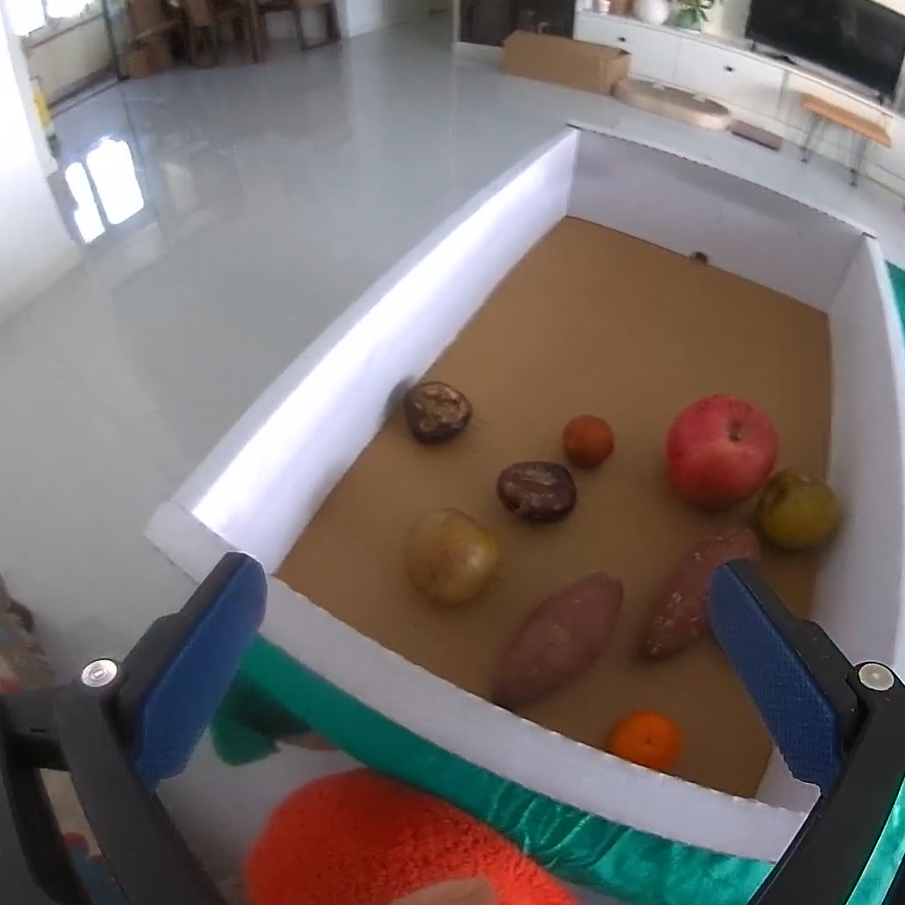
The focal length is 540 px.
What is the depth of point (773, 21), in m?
1.91
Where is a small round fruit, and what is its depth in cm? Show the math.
Pixel: (450, 555)
Endpoints: (411, 529), (486, 587)
Apparent span = √((486 - 411)² + (587 - 529)²) = 95 px
Real span ≈ 4.7 cm
Depth = focal length × real span / apparent span = 540 × 4.7 / 95 = 26.7 cm
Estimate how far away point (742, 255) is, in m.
0.46
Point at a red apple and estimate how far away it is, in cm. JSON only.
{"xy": [719, 446], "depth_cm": 27.9}
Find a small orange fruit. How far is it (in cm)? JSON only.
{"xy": [589, 441], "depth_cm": 31.5}
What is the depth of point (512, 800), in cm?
20.3
